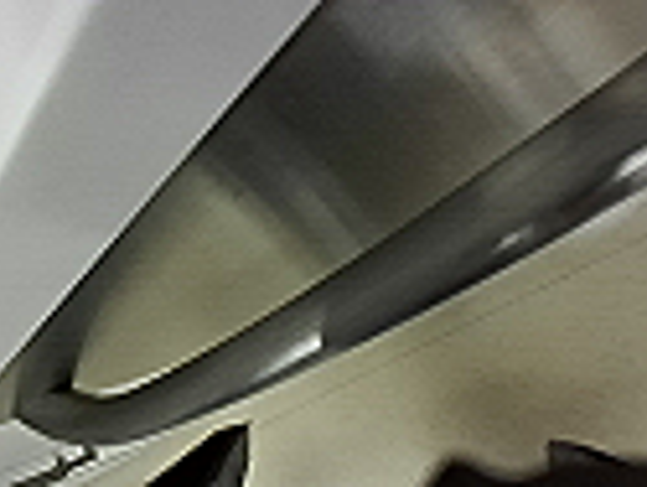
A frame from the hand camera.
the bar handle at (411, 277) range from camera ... 16 cm
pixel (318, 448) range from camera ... 117 cm
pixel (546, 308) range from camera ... 85 cm
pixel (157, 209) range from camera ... 13 cm
